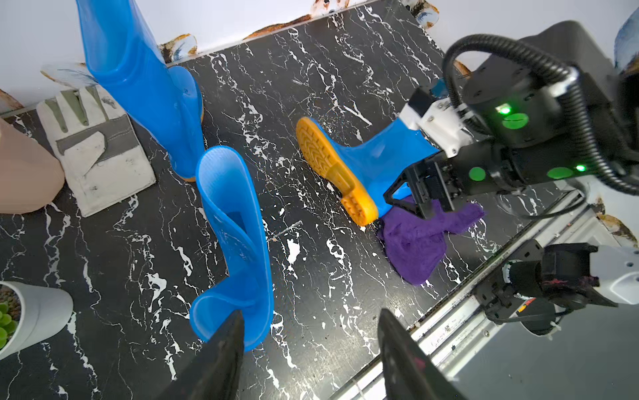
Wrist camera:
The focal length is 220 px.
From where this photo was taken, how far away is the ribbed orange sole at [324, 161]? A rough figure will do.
~42cm
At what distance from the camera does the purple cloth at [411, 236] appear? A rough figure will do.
~43cm
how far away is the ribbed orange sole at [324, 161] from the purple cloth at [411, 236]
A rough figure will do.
~21cm
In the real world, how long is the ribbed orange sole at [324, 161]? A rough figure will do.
~23cm
